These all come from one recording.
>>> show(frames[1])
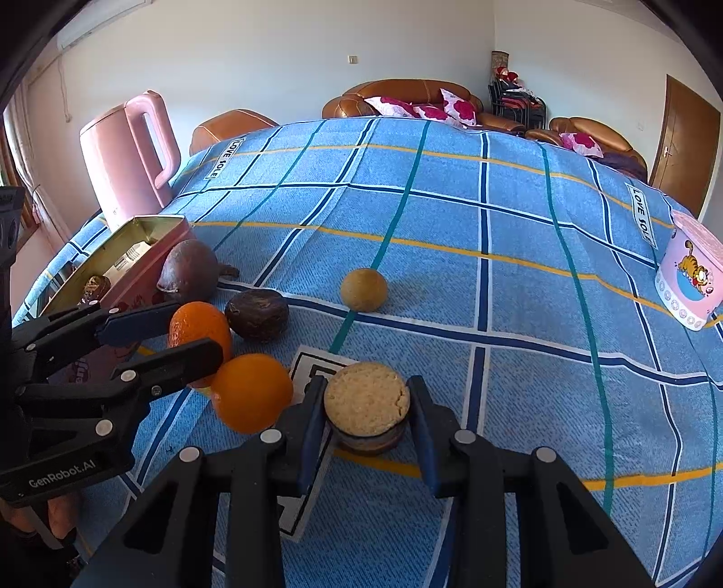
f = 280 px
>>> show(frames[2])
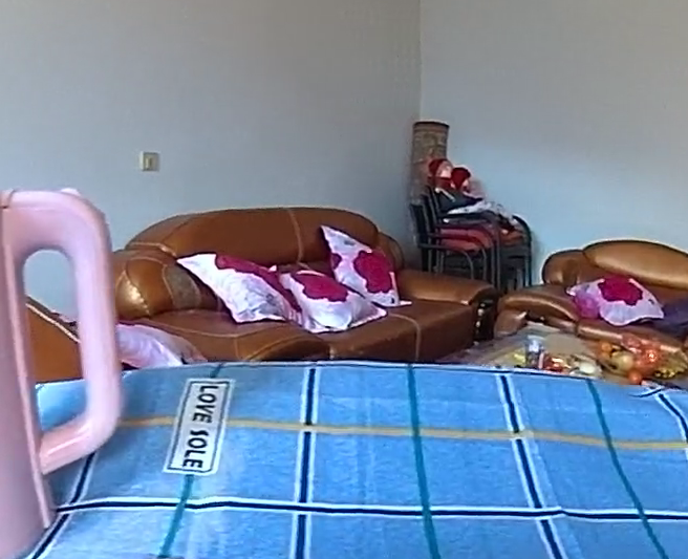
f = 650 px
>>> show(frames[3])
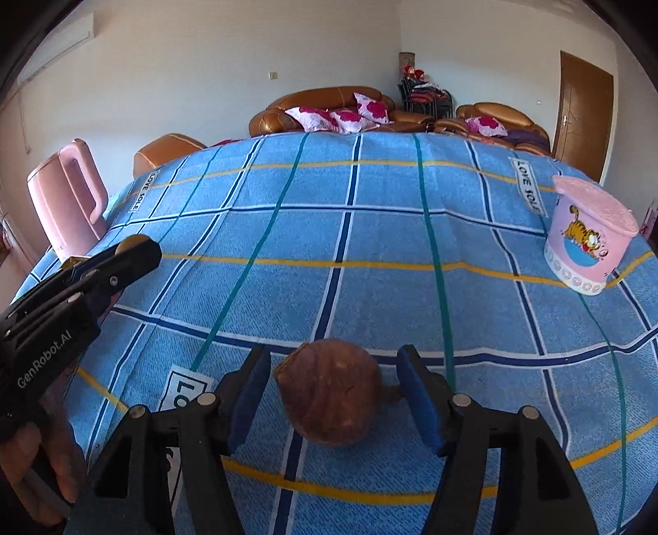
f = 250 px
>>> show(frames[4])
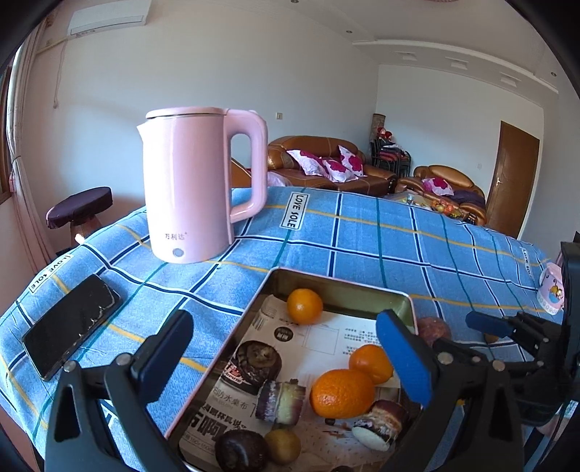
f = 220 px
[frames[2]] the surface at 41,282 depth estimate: 235.4 cm
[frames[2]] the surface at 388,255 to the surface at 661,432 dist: 323.6 cm
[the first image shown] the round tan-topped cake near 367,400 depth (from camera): 10.0 cm
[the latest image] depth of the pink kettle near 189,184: 25.8 cm
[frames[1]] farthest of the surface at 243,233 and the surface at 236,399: the surface at 243,233
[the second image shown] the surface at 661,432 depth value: 46.8 cm
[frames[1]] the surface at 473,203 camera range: 24.1 cm
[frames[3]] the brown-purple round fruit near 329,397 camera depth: 9.5 cm
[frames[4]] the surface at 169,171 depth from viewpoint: 24.3 cm
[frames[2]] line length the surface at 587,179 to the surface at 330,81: 181.2 cm
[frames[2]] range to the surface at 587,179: 418.3 cm
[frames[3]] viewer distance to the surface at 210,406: 6.8 cm
